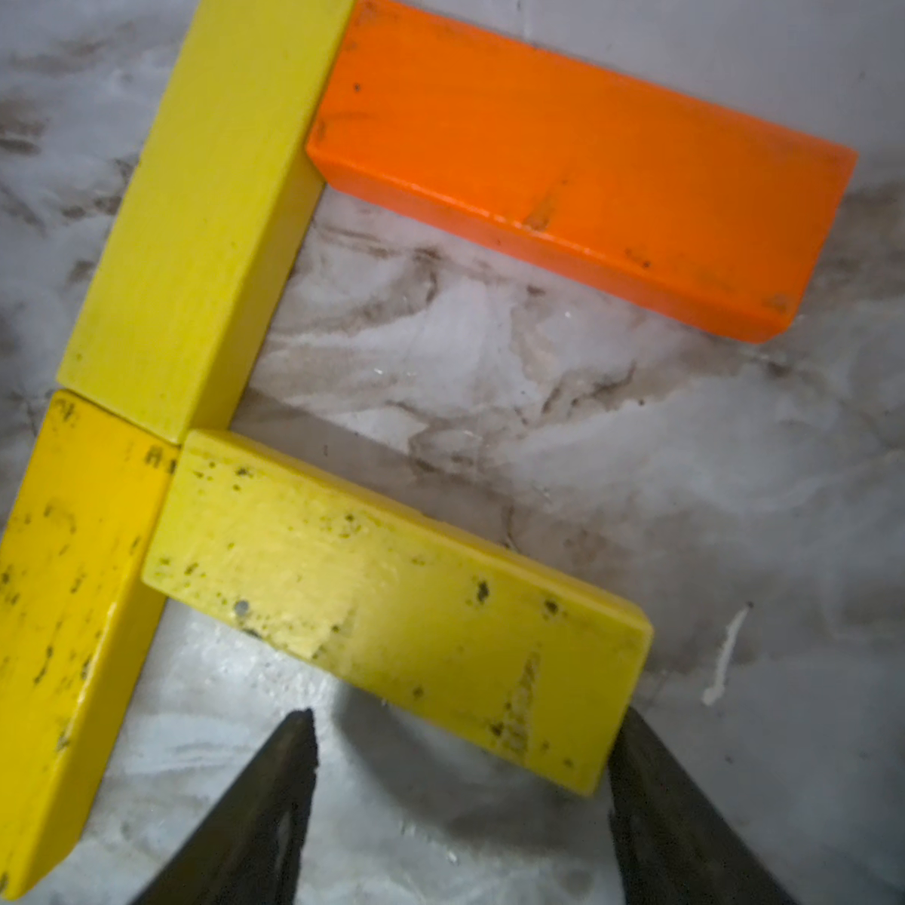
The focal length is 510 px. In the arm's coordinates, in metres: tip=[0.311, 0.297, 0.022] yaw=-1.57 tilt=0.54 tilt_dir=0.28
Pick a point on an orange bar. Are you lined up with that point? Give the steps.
Orange bar: at (579, 165)
Spot straight below the gripper: (465, 738)
Offset right in the picture ≈ 0.020 m
Offset up in the picture ≈ 0.095 m
Picture right, in the arm's axes = (cos(yaw), sin(yaw)) = (cos(-1.57), sin(-1.57)) = (0.001, -1.000)
Picture up, in the arm's axes = (-sin(yaw), cos(yaw)) = (1.000, 0.001)
Move = offset right · picture right + offset up · picture up = 0.020 · (0.001, -1.000) + 0.095 · (1.000, 0.001) = (0.095, -0.020) m
Target = tip + move = (0.311, 0.297) + (0.095, -0.020) = (0.406, 0.277) m
Distance to move = √(0.095² + (-0.020)²) = 0.097 m
Lined up (within 0.02 m)? 0.097 ≥ 0.02, so no
